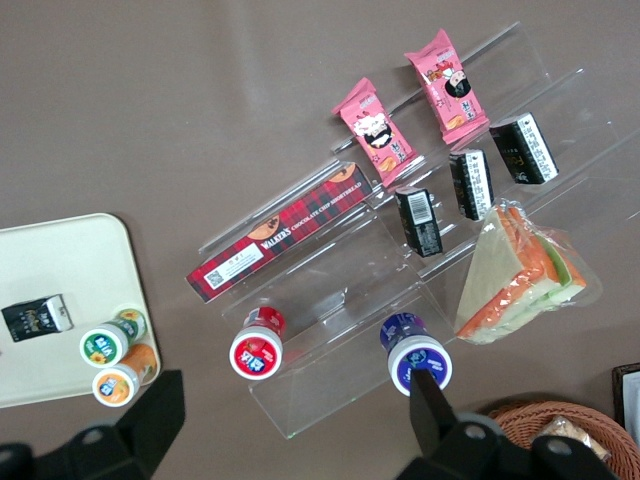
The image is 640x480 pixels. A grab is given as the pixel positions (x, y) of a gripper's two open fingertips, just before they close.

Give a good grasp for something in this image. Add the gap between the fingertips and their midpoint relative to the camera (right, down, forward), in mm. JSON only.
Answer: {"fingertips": [[95, 371], [135, 399]], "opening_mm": 67, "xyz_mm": [-291, 202, 532]}

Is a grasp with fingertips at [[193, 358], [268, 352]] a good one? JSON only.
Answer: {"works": false, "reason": "finger_hits_object"}

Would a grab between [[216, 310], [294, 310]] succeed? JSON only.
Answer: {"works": false, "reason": "slips"}

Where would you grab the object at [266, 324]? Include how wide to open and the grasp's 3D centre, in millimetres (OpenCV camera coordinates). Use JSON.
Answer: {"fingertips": [[227, 334], [291, 354]], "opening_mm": 76, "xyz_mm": [-73, 117, 433]}

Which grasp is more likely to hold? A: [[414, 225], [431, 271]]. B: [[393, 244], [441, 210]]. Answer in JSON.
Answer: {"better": "B", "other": "finger_hits_object"}

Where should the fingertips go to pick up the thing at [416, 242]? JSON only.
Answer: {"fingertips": [[394, 227], [437, 213]]}

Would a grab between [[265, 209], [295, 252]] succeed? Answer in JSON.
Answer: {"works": true}

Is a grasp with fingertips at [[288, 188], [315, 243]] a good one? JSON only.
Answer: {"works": true}

